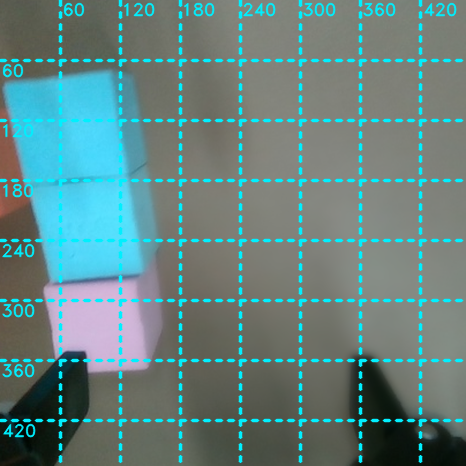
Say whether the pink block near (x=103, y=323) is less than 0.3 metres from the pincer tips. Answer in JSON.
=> {"result": true}
